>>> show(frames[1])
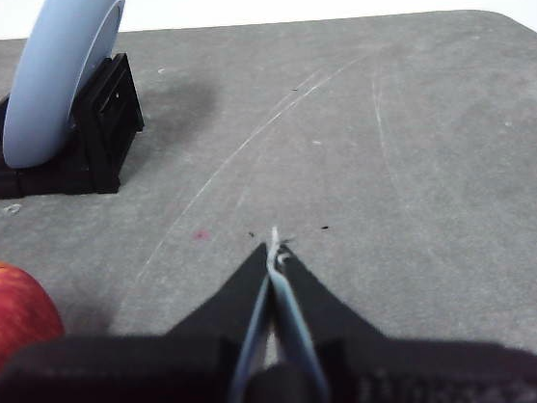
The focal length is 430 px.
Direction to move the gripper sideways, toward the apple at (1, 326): left.
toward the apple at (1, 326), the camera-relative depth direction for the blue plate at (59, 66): closer
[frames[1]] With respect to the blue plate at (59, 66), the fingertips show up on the right side of the frame.
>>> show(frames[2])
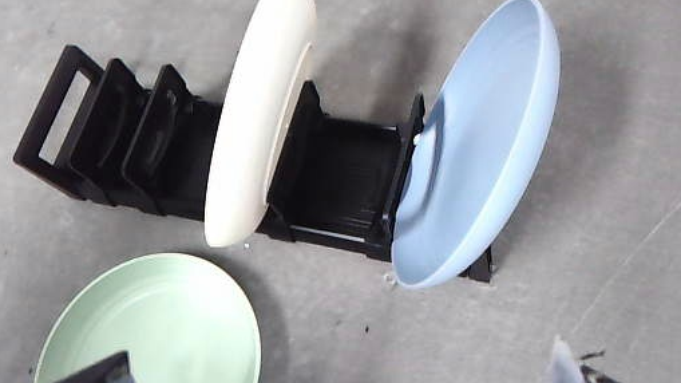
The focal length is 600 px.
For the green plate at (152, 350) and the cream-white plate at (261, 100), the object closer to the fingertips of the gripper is the cream-white plate.
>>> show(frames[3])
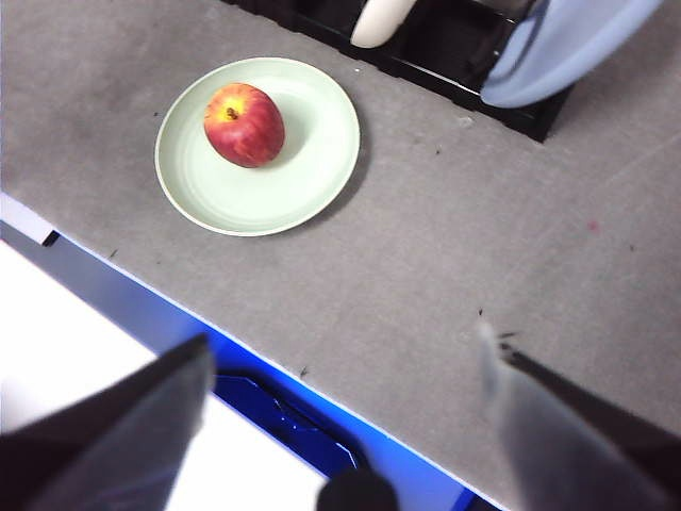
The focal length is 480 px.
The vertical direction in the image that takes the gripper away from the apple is down.
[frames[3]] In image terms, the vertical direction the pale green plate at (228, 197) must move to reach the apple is up.
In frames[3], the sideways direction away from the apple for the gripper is right.
